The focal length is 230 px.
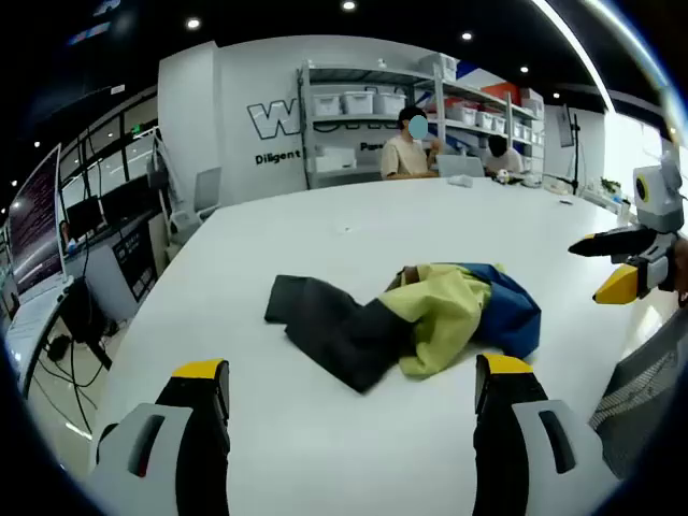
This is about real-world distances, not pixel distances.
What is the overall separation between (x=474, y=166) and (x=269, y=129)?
7.062ft

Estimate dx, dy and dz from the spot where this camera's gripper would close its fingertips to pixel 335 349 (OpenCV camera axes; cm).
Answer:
(-1.1, 4.3, 9.5)

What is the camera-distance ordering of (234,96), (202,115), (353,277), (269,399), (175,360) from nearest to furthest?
(269,399) → (175,360) → (353,277) → (202,115) → (234,96)

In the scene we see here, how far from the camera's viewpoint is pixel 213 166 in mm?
1929

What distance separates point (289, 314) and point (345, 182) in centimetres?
247.7

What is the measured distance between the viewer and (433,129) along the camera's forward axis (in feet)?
8.841

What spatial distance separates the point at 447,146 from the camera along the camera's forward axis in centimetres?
294.4

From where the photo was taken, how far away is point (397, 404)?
17.4 cm

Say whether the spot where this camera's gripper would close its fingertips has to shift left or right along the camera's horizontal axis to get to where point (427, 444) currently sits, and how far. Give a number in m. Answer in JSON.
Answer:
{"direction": "right", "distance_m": 0.067}

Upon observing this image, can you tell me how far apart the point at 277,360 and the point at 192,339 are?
0.142m

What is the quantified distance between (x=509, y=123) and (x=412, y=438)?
4.001 metres

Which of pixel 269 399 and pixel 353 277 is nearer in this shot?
pixel 269 399

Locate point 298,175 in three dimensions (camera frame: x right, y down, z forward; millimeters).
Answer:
(-601, -970, 2536)

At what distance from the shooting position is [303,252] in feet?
1.519

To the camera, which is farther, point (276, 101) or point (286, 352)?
point (276, 101)

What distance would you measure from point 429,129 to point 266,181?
230.1 cm

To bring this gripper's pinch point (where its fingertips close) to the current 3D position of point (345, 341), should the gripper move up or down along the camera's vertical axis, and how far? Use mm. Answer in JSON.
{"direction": "down", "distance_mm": 36}

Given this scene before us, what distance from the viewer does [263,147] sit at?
7.445 feet

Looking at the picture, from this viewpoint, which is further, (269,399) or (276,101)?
(276,101)

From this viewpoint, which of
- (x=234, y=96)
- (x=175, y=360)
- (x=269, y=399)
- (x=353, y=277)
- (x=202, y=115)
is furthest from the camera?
(x=234, y=96)

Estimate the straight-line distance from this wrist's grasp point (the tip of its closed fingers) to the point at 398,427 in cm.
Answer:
10.9

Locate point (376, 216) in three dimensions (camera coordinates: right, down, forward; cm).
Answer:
(7.8, -11.7, 63.6)

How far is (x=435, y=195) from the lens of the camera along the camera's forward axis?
841mm

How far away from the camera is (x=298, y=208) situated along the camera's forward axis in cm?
78.0

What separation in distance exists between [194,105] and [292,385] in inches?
106.43

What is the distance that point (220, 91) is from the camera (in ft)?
5.792

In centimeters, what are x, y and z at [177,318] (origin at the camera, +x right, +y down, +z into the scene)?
(-28.1, 10.0, 28.7)
